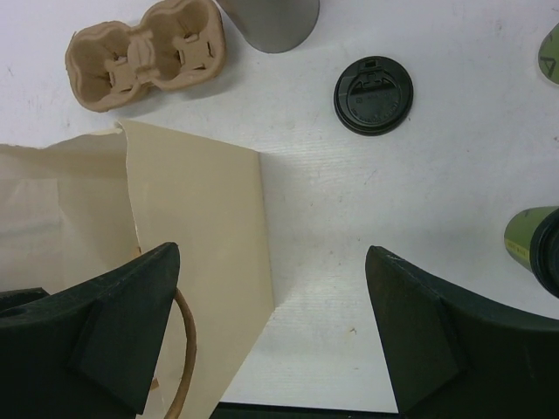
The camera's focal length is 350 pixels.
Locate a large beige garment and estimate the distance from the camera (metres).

not in the image

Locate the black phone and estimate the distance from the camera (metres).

black phone not found

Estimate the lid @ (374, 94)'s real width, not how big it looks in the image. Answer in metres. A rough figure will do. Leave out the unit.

0.09

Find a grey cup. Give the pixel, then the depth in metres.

(271, 22), 0.36 metres

